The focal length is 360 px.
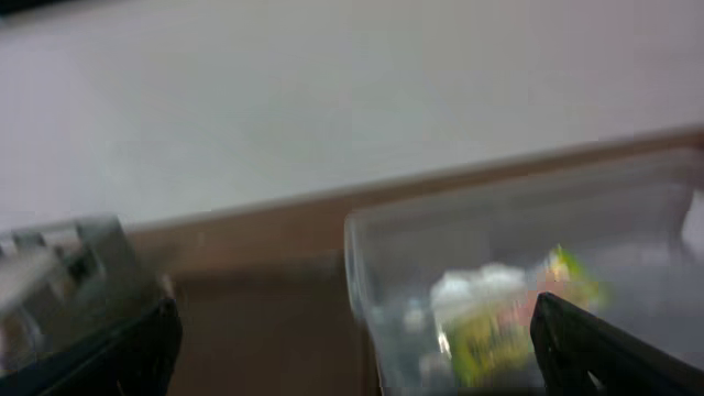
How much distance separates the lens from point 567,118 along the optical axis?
0.575 m

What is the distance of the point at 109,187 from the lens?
0.657 metres

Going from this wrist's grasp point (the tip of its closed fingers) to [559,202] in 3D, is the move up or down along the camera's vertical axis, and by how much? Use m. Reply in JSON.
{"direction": "up", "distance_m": 0.029}

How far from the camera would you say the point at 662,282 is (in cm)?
30.8

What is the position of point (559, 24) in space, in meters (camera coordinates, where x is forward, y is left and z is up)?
(0.517, -0.308, 0.251)

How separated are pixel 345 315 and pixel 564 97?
19.16 inches

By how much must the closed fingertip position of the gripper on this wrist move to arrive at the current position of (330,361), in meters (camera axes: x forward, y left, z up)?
(0.216, 0.016, -0.109)

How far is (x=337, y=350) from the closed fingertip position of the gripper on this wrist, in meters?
0.248

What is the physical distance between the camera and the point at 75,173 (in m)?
0.647

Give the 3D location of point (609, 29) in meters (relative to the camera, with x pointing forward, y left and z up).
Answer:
(0.516, -0.382, 0.245)

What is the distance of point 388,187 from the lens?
59.9cm

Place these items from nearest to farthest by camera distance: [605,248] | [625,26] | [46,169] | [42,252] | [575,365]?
1. [575,365]
2. [605,248]
3. [42,252]
4. [625,26]
5. [46,169]

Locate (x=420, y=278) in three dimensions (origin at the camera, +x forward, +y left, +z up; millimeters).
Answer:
(358, -72, -83)

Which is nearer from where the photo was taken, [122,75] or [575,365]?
[575,365]

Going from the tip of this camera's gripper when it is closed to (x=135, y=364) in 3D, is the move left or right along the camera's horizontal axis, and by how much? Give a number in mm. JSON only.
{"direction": "left", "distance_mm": 48}

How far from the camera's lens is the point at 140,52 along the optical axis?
1.817 ft

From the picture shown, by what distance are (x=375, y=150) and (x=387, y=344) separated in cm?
36.6

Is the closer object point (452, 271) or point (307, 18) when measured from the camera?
point (452, 271)

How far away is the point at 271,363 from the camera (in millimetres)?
323

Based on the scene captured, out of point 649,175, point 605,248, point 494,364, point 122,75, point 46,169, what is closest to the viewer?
point 494,364

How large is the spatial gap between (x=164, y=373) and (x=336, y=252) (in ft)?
1.214

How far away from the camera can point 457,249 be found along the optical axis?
348mm

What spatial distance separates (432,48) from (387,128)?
0.138 meters

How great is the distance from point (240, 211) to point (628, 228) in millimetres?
553

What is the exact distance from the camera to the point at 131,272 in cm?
45.5

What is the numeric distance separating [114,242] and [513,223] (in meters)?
0.461

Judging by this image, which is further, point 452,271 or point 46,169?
point 46,169
